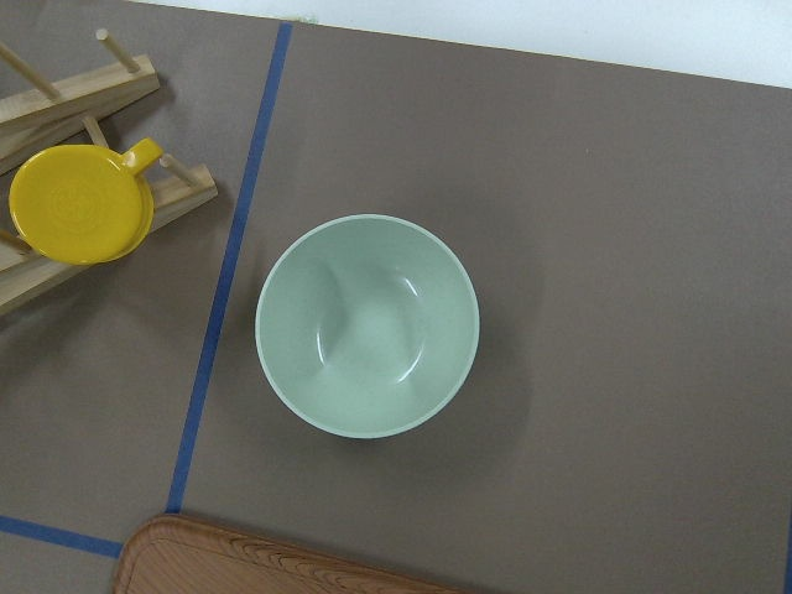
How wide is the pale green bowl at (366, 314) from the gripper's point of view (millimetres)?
132 millimetres
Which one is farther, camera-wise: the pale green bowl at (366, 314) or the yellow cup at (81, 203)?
The pale green bowl
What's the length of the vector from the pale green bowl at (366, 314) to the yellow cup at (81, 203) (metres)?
0.183 metres
